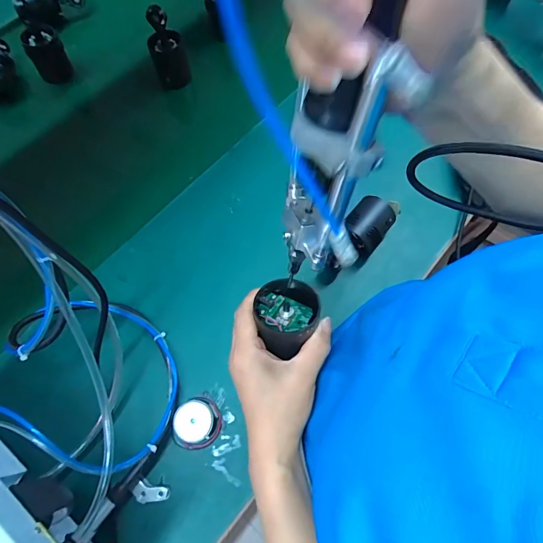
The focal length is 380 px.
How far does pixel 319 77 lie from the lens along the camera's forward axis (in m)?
0.172

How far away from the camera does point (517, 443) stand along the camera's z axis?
13.6 cm

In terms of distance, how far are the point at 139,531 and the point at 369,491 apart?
14.44 inches

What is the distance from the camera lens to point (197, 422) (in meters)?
0.419

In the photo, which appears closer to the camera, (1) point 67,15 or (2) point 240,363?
(2) point 240,363

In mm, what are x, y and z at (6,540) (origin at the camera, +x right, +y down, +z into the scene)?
(-172, 174, 245)

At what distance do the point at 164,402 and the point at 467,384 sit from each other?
0.403 m

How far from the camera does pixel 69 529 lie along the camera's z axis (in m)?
0.383

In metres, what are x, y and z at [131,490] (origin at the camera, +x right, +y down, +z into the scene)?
(-0.153, 0.239, 0.413)

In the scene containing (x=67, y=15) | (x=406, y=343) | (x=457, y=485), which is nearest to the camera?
(x=457, y=485)

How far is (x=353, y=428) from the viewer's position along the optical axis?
19.2 centimetres

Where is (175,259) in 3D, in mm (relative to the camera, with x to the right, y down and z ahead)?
(-136, -16, 537)

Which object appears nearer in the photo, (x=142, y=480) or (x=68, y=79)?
(x=142, y=480)

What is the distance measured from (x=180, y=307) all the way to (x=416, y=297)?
358 millimetres

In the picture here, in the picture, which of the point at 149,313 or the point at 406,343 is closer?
the point at 406,343

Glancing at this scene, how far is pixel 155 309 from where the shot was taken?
1.647ft

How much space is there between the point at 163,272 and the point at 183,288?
36 mm

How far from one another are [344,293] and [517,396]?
373mm

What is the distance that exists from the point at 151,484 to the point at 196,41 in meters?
0.757

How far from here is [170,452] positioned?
0.438m

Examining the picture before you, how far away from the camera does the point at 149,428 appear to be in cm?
45.6

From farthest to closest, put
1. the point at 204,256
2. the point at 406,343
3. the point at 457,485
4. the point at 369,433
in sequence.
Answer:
the point at 204,256, the point at 406,343, the point at 369,433, the point at 457,485

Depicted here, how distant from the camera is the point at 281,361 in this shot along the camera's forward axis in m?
0.301
